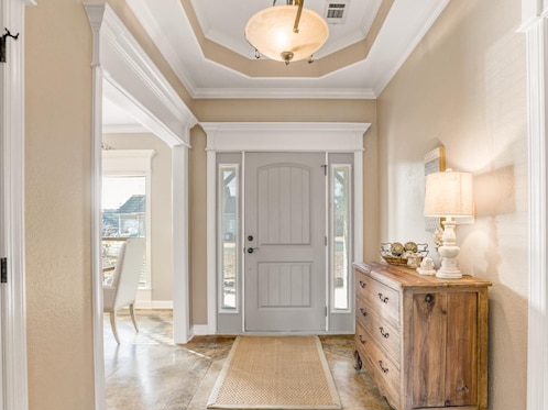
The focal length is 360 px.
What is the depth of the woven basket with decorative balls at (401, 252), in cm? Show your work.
Edges: (380, 248), (427, 254)
Physical span ≈ 35.1 cm
Span in the image = √((427 − 380)² + (254 − 248)²) = 47 px
Distance from the camera = focal length × physical span ÷ span in the image = 360 × 35.1 ÷ 47 = 268.9 cm
